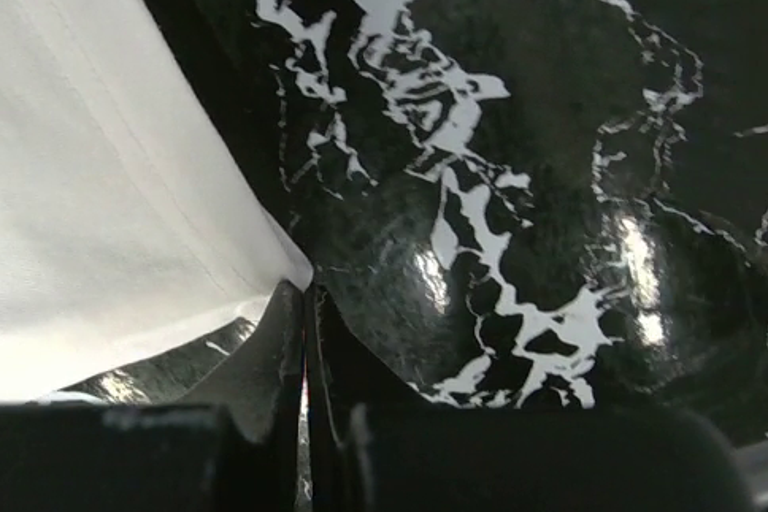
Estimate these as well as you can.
<question>How far is the white cloth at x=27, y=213 in front of your fingers, counting only the direction they point?</question>
<answer>0.9 cm</answer>
<question>How much left-right adjustment before the fingers are lined up with the white cloth?</question>
<answer>6.1 cm left</answer>
